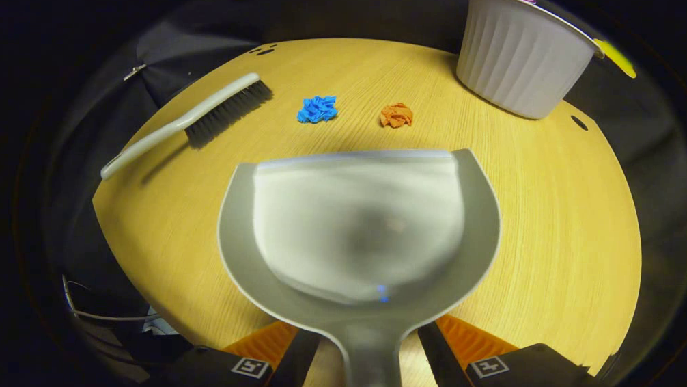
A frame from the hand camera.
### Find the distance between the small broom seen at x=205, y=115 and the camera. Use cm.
Approximately 22.5 centimetres.

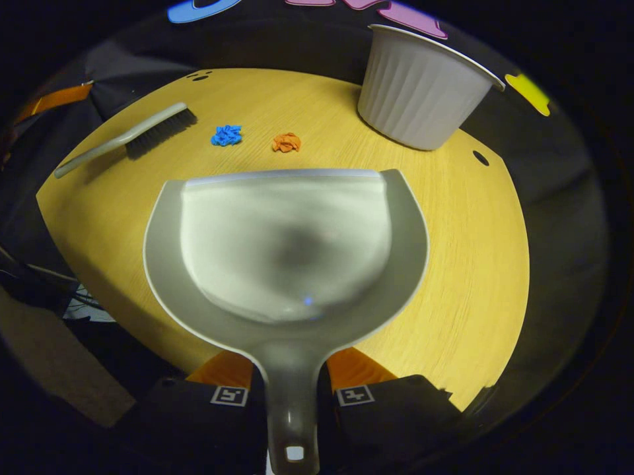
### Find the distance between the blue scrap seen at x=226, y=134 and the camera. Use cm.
Approximately 25.4 centimetres.

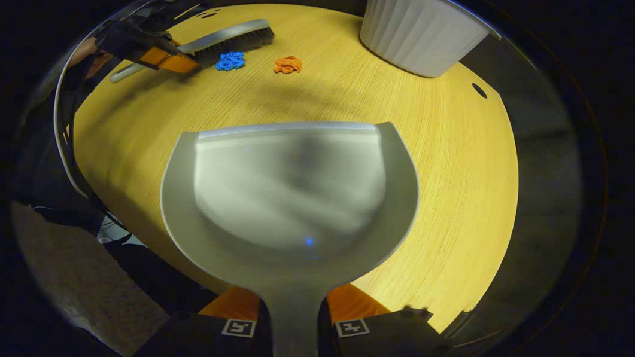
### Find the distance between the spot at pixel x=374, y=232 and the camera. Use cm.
Approximately 14.5 centimetres.

